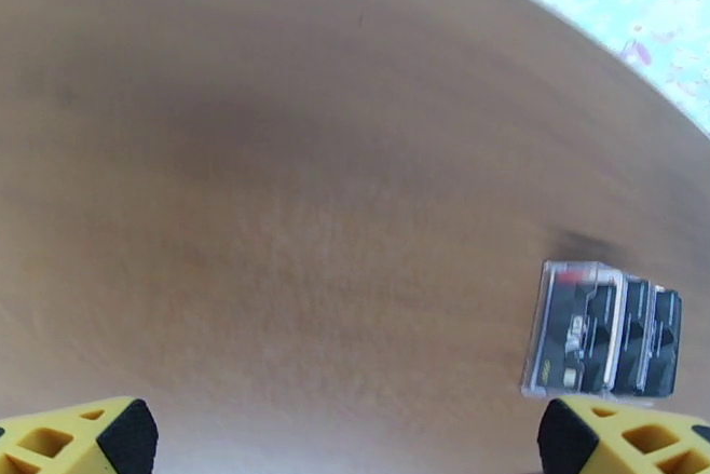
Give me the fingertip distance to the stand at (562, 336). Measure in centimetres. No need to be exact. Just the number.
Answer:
28
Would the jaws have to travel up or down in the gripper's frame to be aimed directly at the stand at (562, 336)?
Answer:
down
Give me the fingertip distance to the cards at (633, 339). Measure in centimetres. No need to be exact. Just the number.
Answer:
30
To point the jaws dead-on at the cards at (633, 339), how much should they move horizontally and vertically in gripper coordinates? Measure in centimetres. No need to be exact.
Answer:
21 to the right / 15 down
